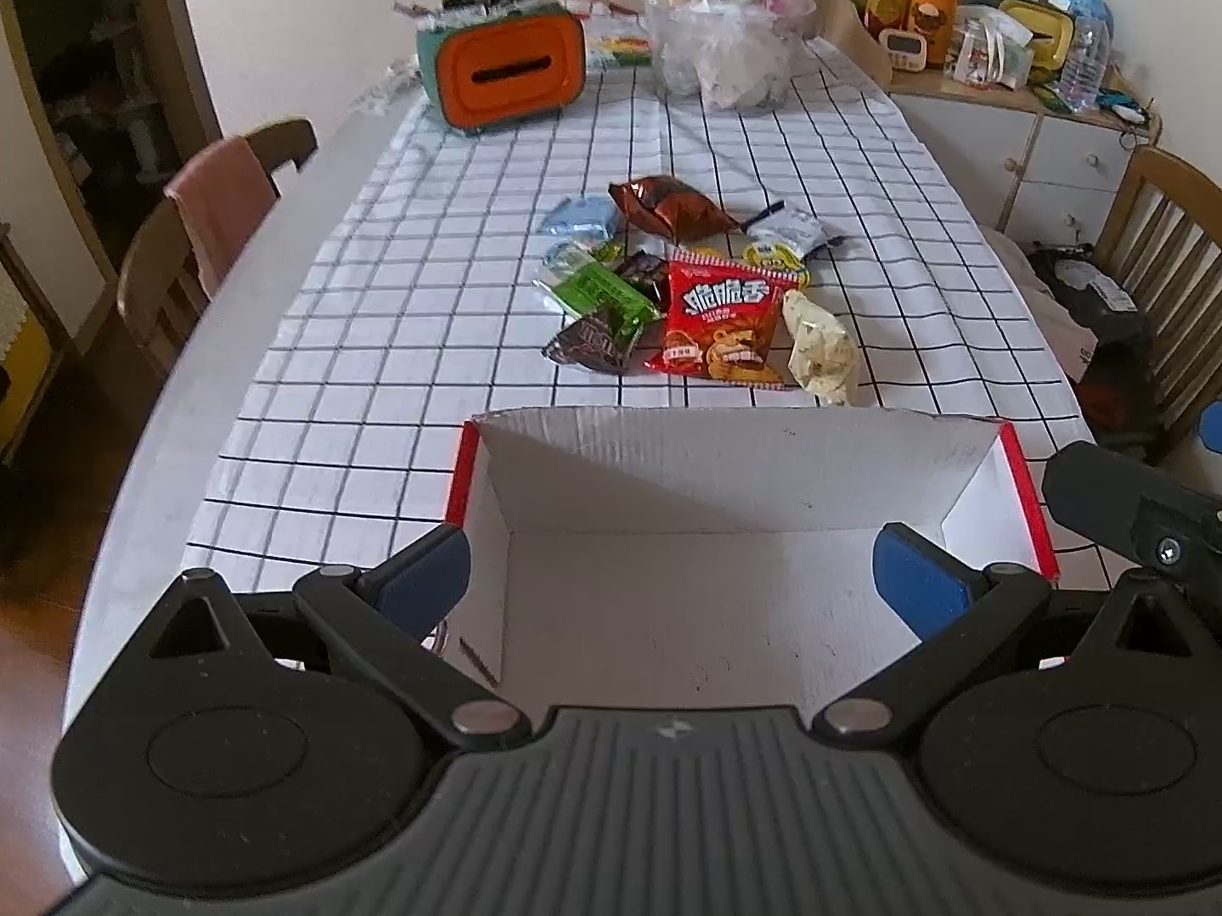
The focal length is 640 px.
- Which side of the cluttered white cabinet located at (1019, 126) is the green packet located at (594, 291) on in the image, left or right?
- left
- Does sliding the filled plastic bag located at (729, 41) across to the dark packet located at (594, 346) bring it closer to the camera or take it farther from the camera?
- closer
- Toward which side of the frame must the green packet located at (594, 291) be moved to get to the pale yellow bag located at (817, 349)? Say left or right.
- right
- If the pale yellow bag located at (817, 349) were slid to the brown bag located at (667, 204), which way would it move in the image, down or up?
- up
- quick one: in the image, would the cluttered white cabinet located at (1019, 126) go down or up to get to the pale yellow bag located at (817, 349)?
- down
